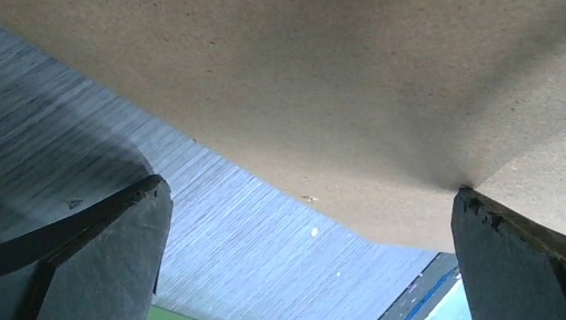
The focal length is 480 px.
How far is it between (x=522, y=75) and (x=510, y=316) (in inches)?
2.04

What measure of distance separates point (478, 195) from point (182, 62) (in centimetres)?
8.5

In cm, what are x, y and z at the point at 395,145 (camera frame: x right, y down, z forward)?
(3.0, -0.4, 12.5)

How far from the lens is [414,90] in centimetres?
10.1

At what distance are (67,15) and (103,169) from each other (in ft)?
0.18

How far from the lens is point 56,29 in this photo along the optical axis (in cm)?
10.0

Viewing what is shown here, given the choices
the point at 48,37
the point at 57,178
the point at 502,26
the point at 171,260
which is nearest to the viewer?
the point at 502,26

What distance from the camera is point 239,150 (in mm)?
150

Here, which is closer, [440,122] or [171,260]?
[440,122]

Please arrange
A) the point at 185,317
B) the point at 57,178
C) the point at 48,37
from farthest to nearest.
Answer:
1. the point at 185,317
2. the point at 57,178
3. the point at 48,37

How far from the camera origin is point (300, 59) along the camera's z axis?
9.8cm

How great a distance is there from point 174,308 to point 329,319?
152 millimetres

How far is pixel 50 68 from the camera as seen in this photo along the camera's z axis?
11.4cm

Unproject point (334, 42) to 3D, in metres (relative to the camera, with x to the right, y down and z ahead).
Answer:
(0.010, -0.023, 0.091)

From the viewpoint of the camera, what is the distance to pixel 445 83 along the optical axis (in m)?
0.10

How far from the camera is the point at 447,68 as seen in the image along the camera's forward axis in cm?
9.2

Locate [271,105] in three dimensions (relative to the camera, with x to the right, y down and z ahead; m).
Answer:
(-0.002, -0.014, 0.117)

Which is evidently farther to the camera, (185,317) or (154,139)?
(185,317)

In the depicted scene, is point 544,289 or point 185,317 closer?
point 544,289

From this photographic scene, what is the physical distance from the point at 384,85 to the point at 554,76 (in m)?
0.03

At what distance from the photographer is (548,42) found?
80 millimetres

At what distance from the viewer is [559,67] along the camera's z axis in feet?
0.28

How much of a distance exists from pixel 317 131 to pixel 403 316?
1.199ft
